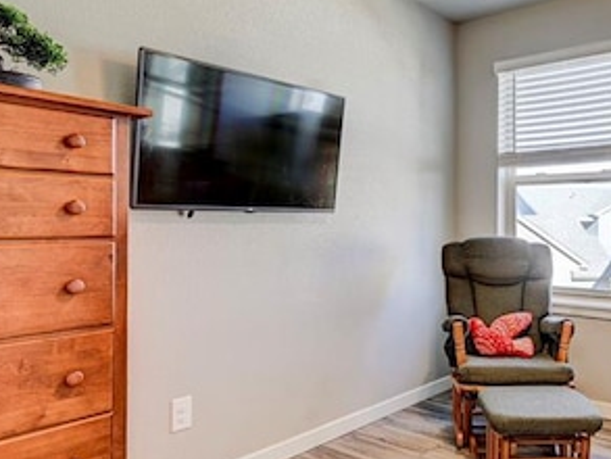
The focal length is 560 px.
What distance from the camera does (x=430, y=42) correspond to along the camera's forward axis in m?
3.72

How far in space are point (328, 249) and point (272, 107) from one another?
2.72 ft

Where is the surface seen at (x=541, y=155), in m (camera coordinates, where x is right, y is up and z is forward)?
(1.55, 0.49, 3.45)

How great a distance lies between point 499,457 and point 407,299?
56.1 inches

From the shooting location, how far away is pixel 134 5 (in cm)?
245

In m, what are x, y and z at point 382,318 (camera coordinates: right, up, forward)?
(0.49, -0.54, 3.39)

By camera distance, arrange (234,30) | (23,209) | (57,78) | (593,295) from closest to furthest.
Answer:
(23,209) → (57,78) → (234,30) → (593,295)

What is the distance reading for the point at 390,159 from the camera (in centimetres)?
345

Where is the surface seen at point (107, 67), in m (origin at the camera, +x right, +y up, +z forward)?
(-0.71, 0.61, 2.39)

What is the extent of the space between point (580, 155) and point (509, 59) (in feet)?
2.72

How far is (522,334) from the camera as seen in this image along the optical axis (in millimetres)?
2921

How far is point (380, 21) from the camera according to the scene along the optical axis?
11.1ft

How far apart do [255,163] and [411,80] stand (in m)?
1.46

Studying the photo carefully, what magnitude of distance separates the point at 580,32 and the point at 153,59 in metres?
2.50

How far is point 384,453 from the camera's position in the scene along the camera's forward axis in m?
2.85

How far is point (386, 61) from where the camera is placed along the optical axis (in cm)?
342

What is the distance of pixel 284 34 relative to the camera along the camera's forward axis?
290cm

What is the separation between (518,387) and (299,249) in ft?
4.25

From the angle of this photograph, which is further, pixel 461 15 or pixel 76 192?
pixel 461 15

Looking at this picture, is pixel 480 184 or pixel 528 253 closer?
pixel 528 253

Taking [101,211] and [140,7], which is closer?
[101,211]

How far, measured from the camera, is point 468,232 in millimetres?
3856

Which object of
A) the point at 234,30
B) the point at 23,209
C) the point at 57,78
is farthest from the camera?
the point at 234,30
